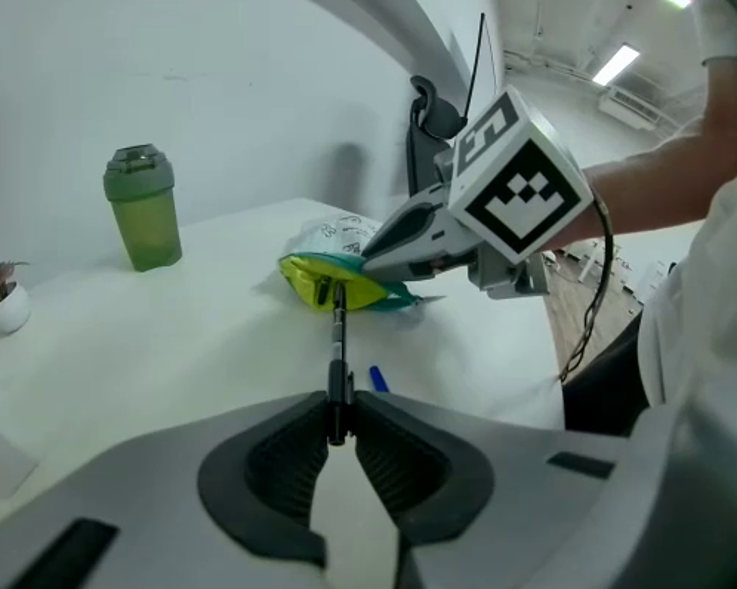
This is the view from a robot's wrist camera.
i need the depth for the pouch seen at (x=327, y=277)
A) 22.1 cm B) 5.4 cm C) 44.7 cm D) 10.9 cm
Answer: A
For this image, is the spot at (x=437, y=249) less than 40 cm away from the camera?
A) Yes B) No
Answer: A
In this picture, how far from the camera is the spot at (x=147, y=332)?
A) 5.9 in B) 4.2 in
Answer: A
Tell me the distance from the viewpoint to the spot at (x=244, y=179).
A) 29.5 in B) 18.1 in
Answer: B
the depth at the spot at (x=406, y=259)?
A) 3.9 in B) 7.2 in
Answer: B
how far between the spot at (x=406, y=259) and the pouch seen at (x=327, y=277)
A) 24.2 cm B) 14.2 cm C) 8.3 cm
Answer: C
